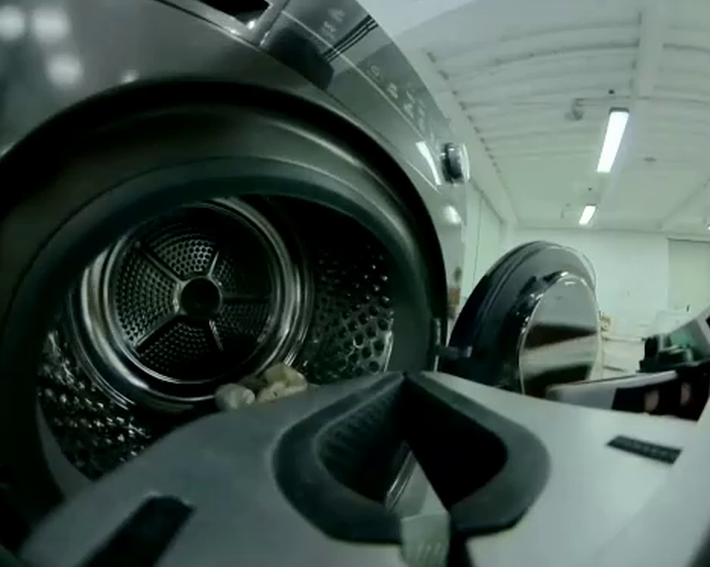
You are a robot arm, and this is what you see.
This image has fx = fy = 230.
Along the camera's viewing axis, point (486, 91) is 5.1 feet out.
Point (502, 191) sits 11.4 feet from the camera.
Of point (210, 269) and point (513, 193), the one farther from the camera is point (513, 193).
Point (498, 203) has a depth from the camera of 12.2 feet.
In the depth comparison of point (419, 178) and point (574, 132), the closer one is point (419, 178).
